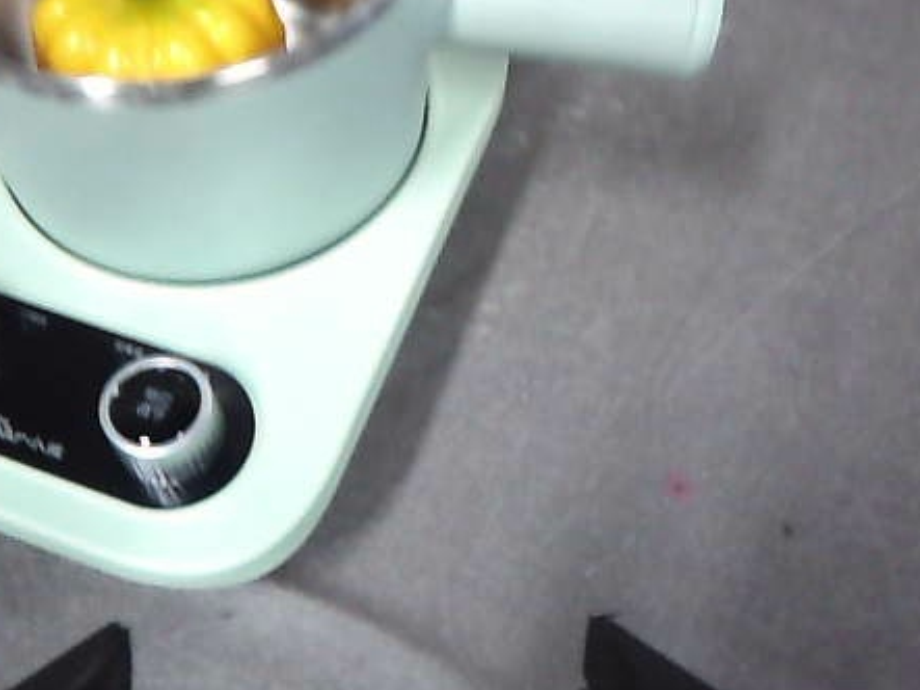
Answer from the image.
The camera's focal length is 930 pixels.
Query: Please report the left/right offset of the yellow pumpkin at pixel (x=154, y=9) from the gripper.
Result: left by 0.062m
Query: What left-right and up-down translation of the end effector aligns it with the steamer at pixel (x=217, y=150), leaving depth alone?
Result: left by 0.037m, up by 0.050m
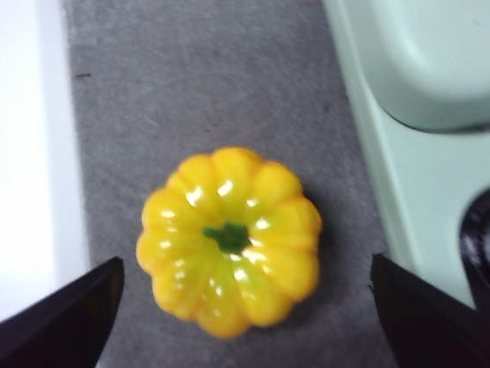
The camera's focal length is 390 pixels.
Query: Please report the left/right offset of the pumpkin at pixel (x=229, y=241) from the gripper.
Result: left by 0.008m
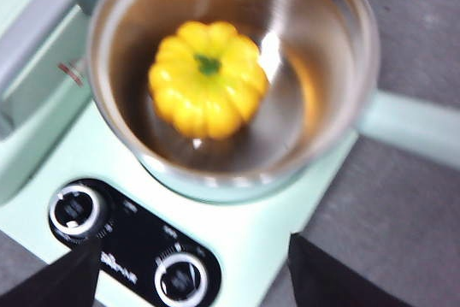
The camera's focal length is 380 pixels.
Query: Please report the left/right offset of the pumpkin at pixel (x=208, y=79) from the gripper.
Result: right by 0.009m
